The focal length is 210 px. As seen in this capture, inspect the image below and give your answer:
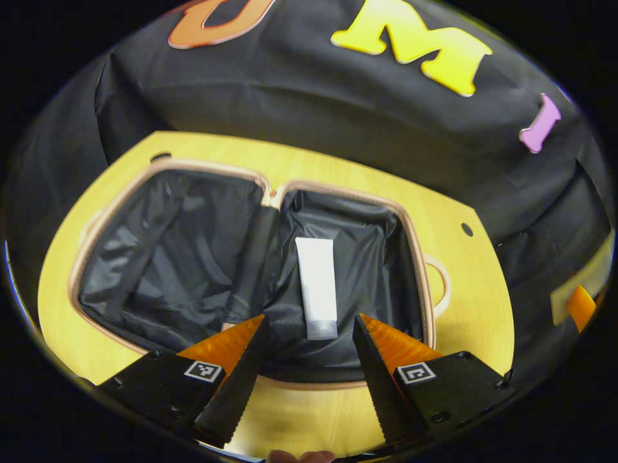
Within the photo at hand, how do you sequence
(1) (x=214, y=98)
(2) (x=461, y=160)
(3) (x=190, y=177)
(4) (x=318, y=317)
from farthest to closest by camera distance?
1. (2) (x=461, y=160)
2. (1) (x=214, y=98)
3. (3) (x=190, y=177)
4. (4) (x=318, y=317)

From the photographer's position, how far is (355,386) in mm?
158

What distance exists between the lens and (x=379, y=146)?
1.486ft

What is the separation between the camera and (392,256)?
0.319m

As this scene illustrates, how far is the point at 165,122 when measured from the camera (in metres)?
0.397

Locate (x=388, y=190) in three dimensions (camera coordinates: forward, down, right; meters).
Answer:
(0.493, -0.122, 0.203)

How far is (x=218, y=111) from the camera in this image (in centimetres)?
39.1

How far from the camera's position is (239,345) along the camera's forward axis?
96mm

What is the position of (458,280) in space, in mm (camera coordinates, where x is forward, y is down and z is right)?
(357, 123, 331)

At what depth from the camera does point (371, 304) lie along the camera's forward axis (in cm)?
27.3

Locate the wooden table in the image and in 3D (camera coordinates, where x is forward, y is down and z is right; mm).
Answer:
(474, 302), at (325, 180, 368)

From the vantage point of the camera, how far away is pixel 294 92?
0.354m

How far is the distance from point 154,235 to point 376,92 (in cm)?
50.0

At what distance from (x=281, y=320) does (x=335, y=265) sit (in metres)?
0.121

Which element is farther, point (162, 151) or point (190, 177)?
point (162, 151)

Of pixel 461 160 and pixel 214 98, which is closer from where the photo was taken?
pixel 214 98

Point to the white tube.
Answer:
(317,286)

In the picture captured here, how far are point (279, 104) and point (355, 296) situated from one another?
0.465 meters

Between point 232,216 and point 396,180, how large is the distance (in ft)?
1.521
